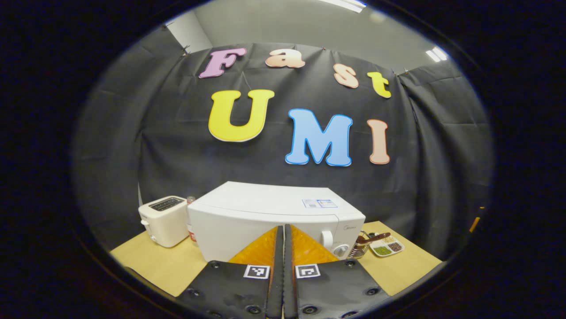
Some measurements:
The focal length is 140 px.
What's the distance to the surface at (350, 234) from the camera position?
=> 28.8 cm.
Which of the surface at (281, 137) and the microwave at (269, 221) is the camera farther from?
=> The surface at (281, 137).
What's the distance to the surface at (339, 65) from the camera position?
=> 71.7 cm.
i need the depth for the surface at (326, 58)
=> 70.7 cm.
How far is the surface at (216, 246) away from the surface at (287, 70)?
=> 99.2 cm.
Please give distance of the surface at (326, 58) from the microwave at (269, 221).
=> 112.7 cm.
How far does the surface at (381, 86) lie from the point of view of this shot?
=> 76.2 cm.
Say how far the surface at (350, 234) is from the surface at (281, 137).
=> 55.8 cm.
